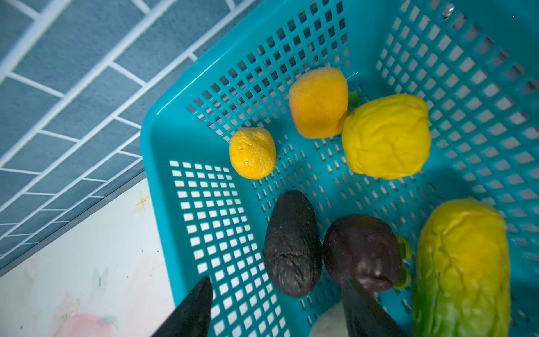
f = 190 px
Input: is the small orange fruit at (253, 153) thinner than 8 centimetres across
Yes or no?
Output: yes
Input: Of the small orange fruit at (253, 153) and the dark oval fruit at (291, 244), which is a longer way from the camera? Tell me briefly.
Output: Probably the small orange fruit.
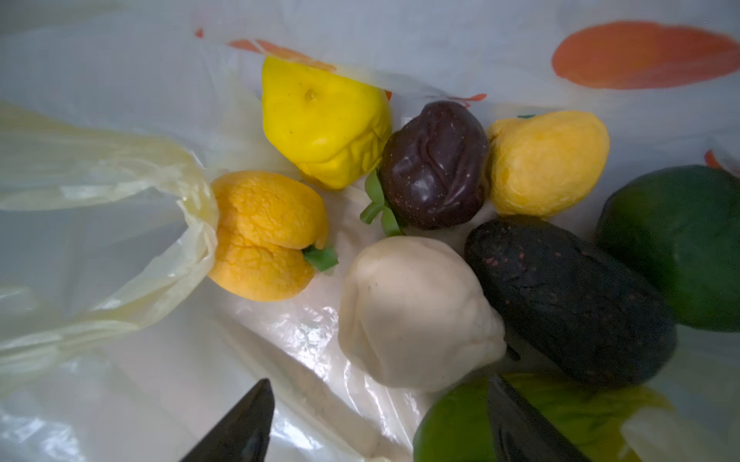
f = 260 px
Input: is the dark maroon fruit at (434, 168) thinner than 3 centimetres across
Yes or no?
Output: no
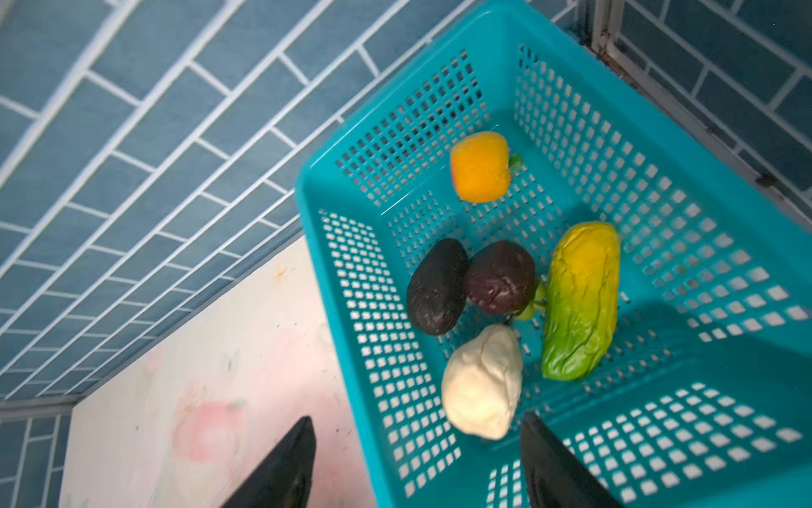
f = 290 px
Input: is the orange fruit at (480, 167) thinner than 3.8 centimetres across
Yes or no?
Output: no
